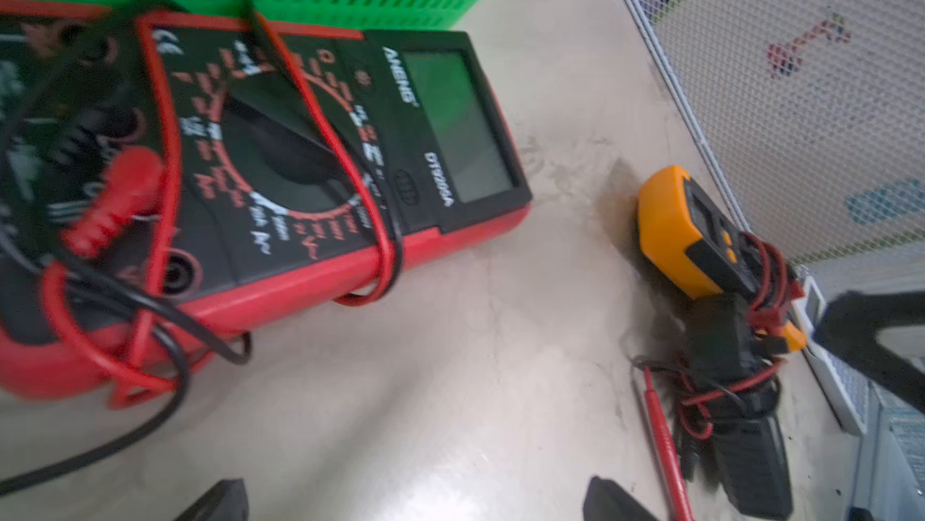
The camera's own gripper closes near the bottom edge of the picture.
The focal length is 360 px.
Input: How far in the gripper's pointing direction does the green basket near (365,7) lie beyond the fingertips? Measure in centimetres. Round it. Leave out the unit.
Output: 12
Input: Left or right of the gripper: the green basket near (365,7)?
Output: left
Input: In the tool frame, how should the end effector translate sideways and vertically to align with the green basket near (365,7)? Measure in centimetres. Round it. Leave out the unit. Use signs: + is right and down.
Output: -2, -12
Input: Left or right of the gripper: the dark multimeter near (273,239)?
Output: left
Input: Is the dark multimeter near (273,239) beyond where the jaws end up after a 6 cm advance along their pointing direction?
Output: No
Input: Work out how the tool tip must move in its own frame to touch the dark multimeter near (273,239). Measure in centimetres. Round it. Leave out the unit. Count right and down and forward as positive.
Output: -4, -6, 3
